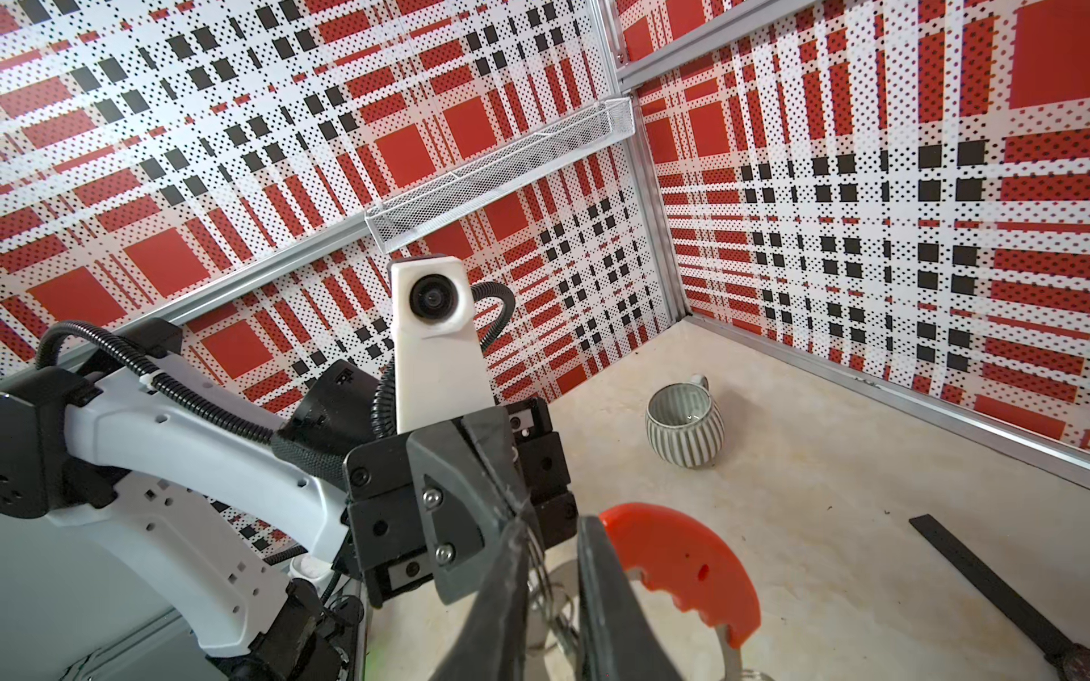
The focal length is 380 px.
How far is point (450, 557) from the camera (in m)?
0.153
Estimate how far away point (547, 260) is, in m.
0.752
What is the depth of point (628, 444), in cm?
59.2
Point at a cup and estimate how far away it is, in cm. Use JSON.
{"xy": [687, 431], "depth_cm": 48.0}
